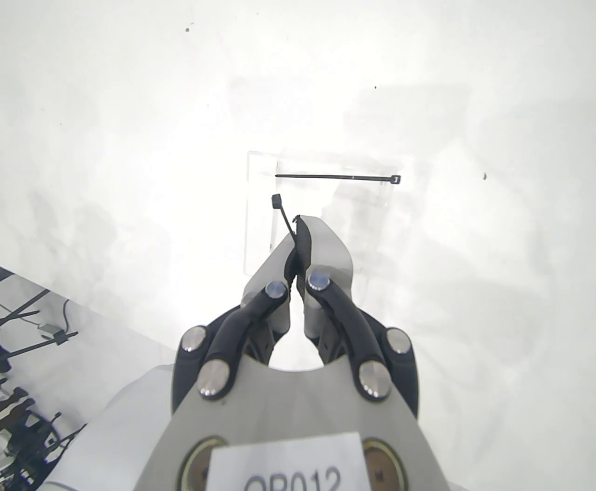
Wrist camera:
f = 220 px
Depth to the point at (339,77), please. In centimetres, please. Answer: Looks like 14.3 centimetres.
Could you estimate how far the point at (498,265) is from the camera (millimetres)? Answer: 149 millimetres or so.
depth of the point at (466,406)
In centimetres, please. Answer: I'd estimate 18.6 centimetres.
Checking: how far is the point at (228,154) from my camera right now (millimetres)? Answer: 184 millimetres, roughly.
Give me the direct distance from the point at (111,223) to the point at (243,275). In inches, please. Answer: Looks like 7.5 inches.
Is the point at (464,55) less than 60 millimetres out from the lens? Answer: no
